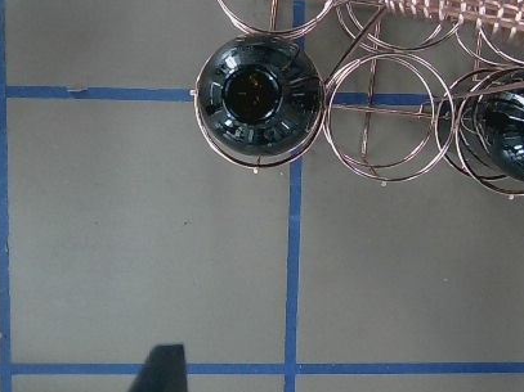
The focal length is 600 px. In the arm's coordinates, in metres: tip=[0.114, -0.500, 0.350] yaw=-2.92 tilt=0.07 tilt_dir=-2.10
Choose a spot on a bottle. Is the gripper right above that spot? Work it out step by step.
Bottle: at (260, 94)
Going straight down, the gripper lands at: (315, 184)
Gap right in the image ≈ -0.031 m
Gap up in the image ≈ 0.072 m
Image right, in the arm's axes = (cos(yaw), sin(yaw)) = (cos(-2.92), sin(-2.92)) = (-0.976, -0.220)
Image up, in the arm's axes = (-sin(yaw), cos(yaw)) = (0.220, -0.976)
Move = gap right · image right + gap up · image up = -0.031 · (-0.976, -0.220) + 0.072 · (0.220, -0.976) = (0.046, -0.063) m
New position = tip + move = (0.114, -0.500) + (0.046, -0.063) = (0.160, -0.563) m
Distance to move = √(0.046² + (-0.063)²) = 0.078 m
Lined up (within 0.02 m)? 0.078 ≥ 0.02, so no
